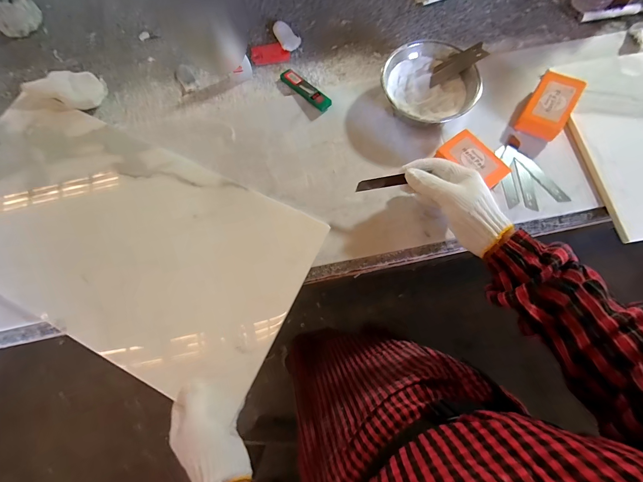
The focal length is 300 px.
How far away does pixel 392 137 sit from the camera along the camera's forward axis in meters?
0.486

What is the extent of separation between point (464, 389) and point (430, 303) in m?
0.871

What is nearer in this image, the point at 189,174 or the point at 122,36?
the point at 189,174

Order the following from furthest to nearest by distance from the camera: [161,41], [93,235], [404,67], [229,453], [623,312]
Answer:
[161,41] > [404,67] > [93,235] > [229,453] > [623,312]

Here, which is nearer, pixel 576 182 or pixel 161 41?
pixel 576 182

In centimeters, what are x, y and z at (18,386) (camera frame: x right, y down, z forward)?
(-114.2, 55.0, 111.7)

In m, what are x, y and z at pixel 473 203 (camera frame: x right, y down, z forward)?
(0.174, -0.043, 0.338)

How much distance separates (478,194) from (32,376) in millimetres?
1623

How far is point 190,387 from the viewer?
38.1 centimetres

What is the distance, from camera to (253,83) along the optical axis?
536 millimetres

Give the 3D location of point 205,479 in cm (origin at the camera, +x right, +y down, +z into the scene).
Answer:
(-12.2, 25.1, 31.2)

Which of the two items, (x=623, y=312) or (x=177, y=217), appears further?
(x=177, y=217)

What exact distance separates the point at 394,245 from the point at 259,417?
98.6cm

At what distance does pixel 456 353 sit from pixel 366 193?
1.012 m

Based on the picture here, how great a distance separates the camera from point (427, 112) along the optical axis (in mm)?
477

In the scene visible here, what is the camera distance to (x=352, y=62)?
542mm

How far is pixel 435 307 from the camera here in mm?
1191

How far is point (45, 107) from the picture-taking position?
509mm

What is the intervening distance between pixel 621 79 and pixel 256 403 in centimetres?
131.2

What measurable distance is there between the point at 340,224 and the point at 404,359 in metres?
0.230

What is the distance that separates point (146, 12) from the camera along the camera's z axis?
1.966ft

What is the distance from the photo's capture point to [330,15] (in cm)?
57.3

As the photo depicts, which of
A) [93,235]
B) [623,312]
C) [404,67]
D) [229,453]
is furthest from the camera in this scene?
[404,67]
